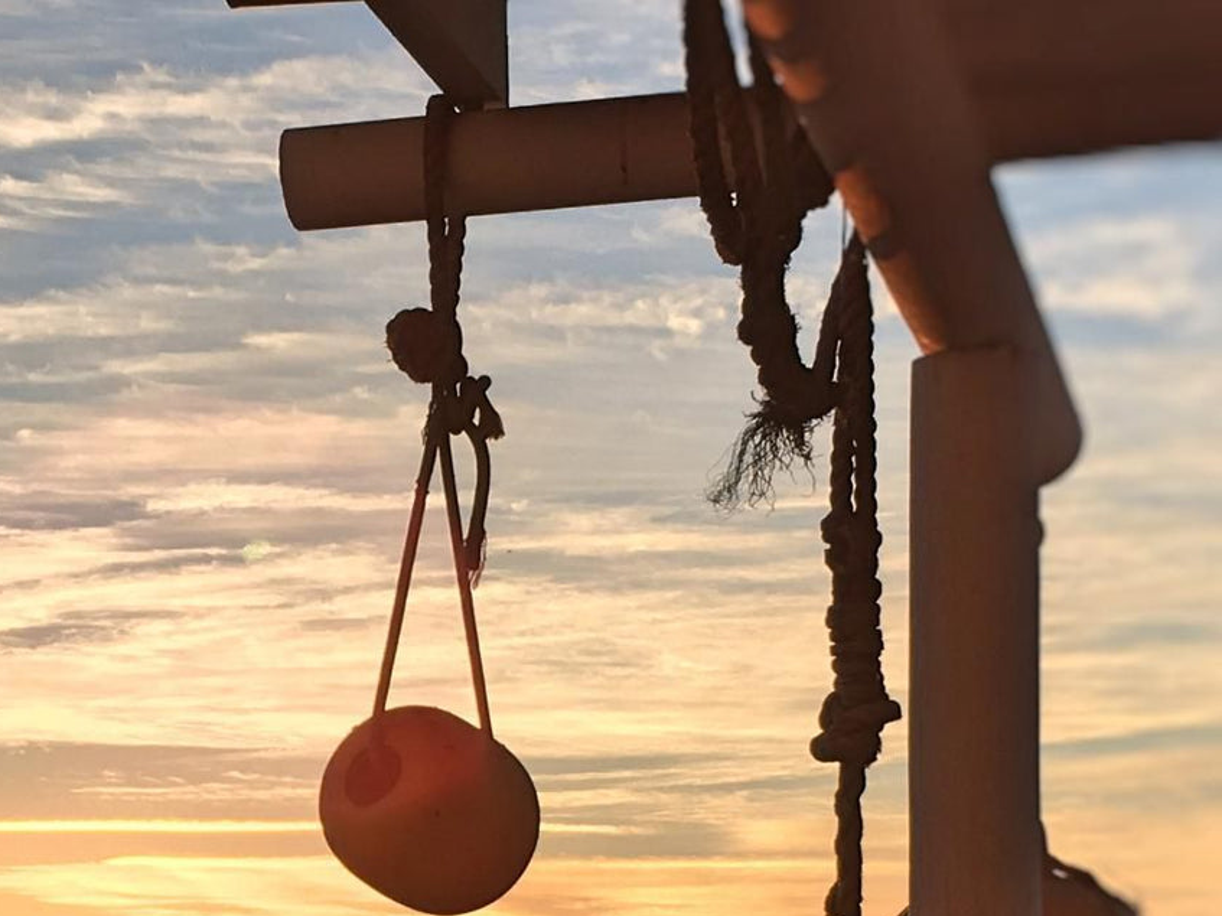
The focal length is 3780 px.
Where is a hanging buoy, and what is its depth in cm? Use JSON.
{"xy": [436, 759], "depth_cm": 228.8}
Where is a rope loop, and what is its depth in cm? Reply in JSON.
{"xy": [445, 407], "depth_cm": 239.0}
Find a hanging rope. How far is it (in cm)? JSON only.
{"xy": [853, 582], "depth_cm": 215.5}
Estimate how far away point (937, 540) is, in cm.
213.7
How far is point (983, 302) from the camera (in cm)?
204.7
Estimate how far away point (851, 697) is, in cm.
215.5
